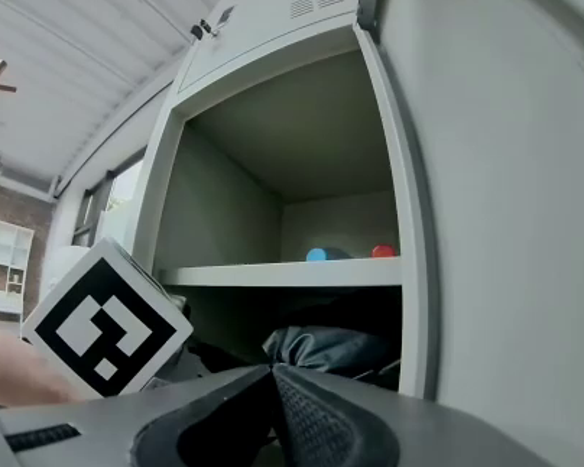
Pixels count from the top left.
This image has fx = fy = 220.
Hey, which is nearer the camera, the point at column 328, row 350 or the surface at column 271, row 275?
The point at column 328, row 350 is closer.

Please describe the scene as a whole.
A gripper with dark, textured fingers faces an open, light-coloured cabinet in a room with a white ceiling. A blue item and a red item are partly visible on the cabinet's shelf, and dark, crumpled material lies in the compartment below. To the left are a block bearing a black-and-white square pattern, part of what appears to be a person's hand or arm, a window and a white shelving unit.

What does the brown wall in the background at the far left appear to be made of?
It appears to be made of brick.

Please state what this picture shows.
The picture shows a close, low view of an open pale cabinet with a shelf, with a gripper in the foreground and a black-and-white marker block to the left.

